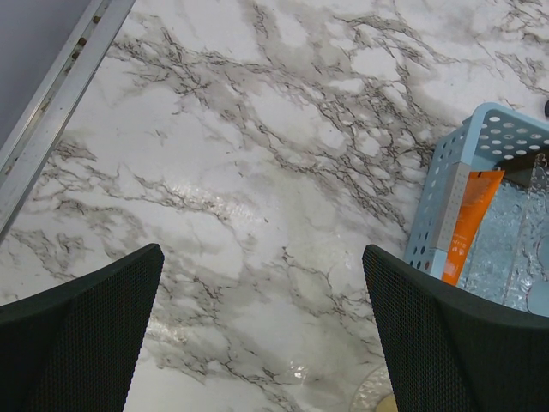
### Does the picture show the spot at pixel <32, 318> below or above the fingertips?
Below.

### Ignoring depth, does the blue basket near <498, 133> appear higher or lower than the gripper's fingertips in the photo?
Higher.

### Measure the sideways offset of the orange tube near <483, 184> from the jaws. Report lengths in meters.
Right: 0.212 meters.

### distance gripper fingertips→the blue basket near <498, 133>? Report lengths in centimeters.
30.6 centimeters.

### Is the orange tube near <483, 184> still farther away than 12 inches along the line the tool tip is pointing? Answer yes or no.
No.

